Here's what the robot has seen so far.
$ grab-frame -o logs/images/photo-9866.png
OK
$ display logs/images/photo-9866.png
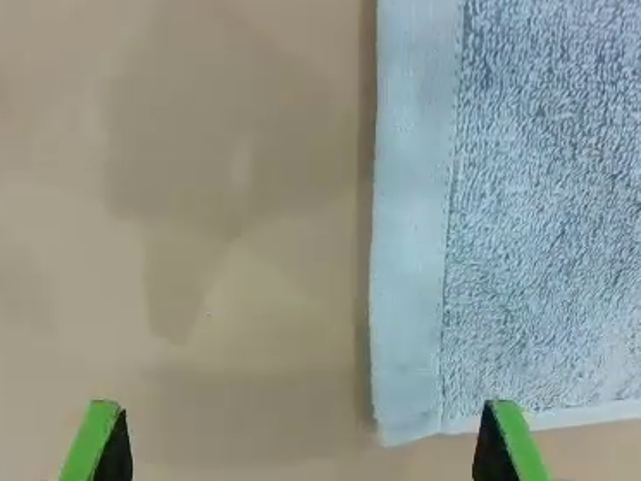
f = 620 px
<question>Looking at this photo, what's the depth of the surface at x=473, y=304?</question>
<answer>The range from the camera to the surface at x=473, y=304 is 157 mm.</answer>
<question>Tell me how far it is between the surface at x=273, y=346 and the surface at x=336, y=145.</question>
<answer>Straight-line distance, the surface at x=273, y=346 to the surface at x=336, y=145: 57 mm.</answer>
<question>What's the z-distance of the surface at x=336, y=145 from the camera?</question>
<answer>The surface at x=336, y=145 lies at roughly 140 mm from the camera.</answer>
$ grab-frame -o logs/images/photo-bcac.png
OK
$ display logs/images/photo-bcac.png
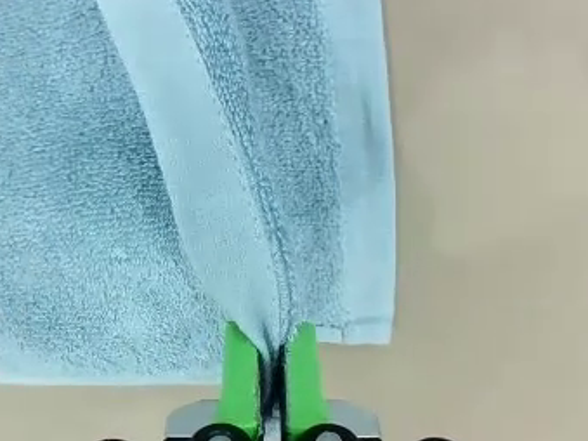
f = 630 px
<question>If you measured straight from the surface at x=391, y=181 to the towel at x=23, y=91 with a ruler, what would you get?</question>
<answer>The estimated distance from the towel at x=23, y=91 to the surface at x=391, y=181 is 130 mm.</answer>
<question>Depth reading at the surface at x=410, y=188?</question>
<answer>From where the picture was taken, the surface at x=410, y=188 is about 210 mm away.</answer>
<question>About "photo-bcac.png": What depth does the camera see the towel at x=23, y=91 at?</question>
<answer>The estimated depth of the towel at x=23, y=91 from the camera is 200 mm.</answer>
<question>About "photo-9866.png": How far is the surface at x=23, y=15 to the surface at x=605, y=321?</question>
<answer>The direct distance between the surface at x=23, y=15 and the surface at x=605, y=321 works out to 168 mm.</answer>
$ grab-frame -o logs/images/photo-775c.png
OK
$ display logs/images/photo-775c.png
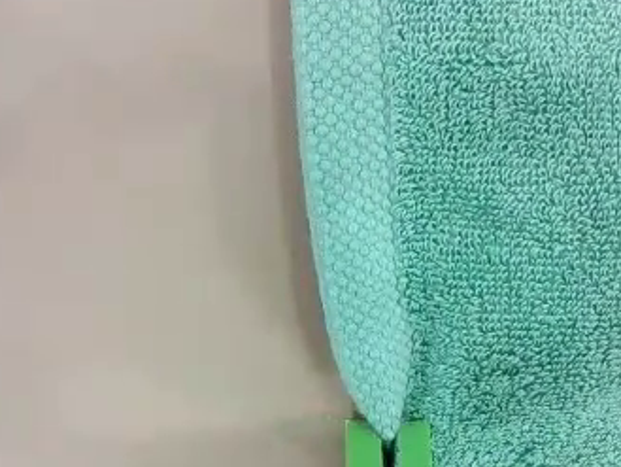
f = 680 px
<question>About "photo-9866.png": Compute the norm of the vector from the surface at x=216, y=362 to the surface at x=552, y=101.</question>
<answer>Straight-line distance, the surface at x=216, y=362 to the surface at x=552, y=101: 108 mm.</answer>
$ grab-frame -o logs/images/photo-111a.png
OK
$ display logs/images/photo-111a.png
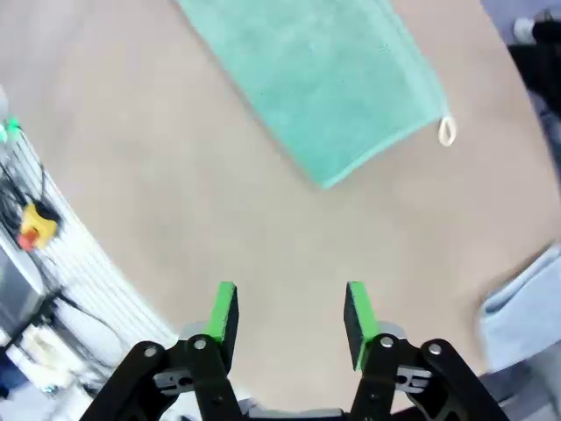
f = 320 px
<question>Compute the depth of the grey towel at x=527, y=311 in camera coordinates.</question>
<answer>The z-distance from the camera to the grey towel at x=527, y=311 is 347 mm.</answer>
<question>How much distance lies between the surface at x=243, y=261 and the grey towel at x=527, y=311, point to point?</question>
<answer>A string stretched from the surface at x=243, y=261 to the grey towel at x=527, y=311 would measure 415 mm.</answer>
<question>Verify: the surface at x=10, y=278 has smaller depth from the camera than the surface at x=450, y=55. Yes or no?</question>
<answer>No.</answer>
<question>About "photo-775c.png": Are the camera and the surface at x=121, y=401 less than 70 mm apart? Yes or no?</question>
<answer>No.</answer>
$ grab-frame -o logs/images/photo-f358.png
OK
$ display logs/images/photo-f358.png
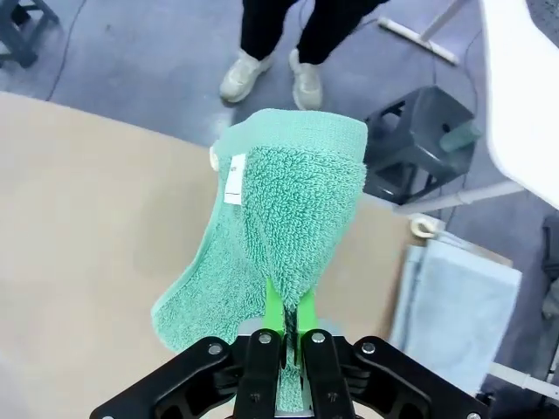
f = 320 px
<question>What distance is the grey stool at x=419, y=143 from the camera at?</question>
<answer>The distance from the camera to the grey stool at x=419, y=143 comes out to 888 mm.</answer>
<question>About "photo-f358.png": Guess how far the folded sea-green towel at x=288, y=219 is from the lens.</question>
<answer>Measured from the camera, the folded sea-green towel at x=288, y=219 is 132 mm away.</answer>
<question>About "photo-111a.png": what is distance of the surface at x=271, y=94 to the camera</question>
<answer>Looking through the camera, the surface at x=271, y=94 is about 313 mm away.</answer>
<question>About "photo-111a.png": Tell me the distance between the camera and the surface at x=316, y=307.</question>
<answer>The depth of the surface at x=316, y=307 is 413 mm.</answer>
